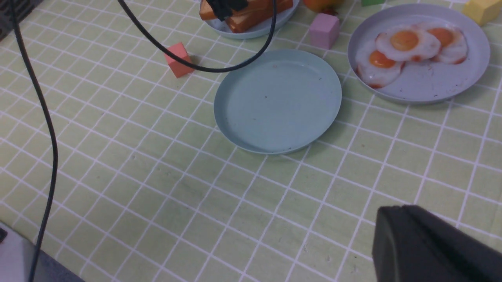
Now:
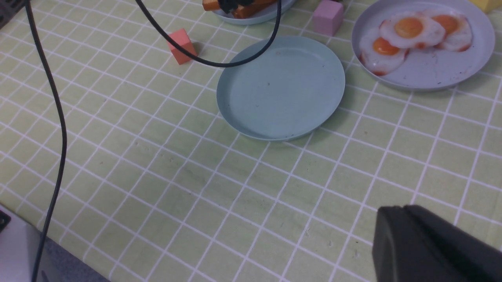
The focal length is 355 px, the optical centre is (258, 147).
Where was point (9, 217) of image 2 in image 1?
[6, 232]
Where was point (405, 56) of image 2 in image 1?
[401, 69]
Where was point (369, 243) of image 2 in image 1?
[368, 258]
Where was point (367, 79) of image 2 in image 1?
[364, 92]
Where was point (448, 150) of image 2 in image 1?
[445, 163]
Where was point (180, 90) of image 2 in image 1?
[178, 103]
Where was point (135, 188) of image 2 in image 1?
[132, 202]
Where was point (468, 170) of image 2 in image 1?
[466, 183]
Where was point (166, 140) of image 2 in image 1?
[163, 153]
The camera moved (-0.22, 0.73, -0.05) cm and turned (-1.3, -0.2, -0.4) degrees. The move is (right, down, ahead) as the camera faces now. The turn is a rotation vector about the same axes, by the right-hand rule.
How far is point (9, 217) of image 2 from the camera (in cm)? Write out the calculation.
Same point in image 1: (6, 232)
Lens distortion: small
Corrected for the turn = (6, 232) rotated by (1.3, 0.2, 0.4) degrees = (9, 222)
Shift in y = 222 - 217 = 5 px, too small to triangulate
Depth ≈ 50.5 cm
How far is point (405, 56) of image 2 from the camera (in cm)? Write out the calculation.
Same point in image 1: (401, 69)
Lens distortion: small
Corrected for the turn = (401, 69) rotated by (1.3, 0.2, 0.4) degrees = (404, 61)
Shift in y = 61 - 56 = 5 px, too small to triangulate
Depth ≈ 51.6 cm
